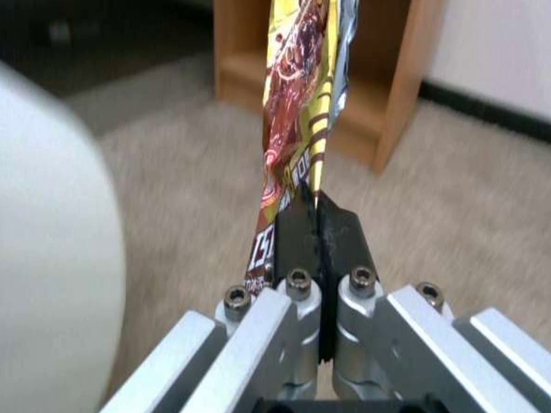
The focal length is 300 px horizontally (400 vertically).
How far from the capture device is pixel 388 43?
73.6 centimetres

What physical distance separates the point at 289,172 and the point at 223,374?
9.6cm

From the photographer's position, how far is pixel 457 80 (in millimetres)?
757

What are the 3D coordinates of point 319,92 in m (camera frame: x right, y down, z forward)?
(0.021, -0.039, 0.138)

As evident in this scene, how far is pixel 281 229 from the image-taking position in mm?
117

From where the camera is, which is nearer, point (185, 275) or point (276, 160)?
point (276, 160)

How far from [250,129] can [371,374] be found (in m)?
0.611

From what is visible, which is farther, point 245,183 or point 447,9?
point 447,9

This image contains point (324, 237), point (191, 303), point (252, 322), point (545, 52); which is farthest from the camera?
point (545, 52)

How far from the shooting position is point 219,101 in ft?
2.474

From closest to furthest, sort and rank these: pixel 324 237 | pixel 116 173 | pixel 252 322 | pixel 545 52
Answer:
pixel 252 322, pixel 324 237, pixel 116 173, pixel 545 52

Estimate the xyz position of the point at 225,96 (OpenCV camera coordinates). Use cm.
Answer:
(-12.1, -20.0, 73.8)

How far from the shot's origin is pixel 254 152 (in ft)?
2.043

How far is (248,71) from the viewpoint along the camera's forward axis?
69.3cm

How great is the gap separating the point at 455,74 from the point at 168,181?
72.0 centimetres

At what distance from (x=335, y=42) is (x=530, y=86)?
807 millimetres

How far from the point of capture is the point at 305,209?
12.8 centimetres

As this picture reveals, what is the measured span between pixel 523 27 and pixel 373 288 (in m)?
0.844

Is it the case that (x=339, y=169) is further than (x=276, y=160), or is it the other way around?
(x=339, y=169)

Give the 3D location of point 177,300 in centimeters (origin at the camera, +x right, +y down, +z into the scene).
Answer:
(-12.1, 8.8, 38.2)

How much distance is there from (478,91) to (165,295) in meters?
0.800

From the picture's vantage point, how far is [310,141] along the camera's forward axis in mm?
140

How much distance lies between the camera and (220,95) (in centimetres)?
74.1
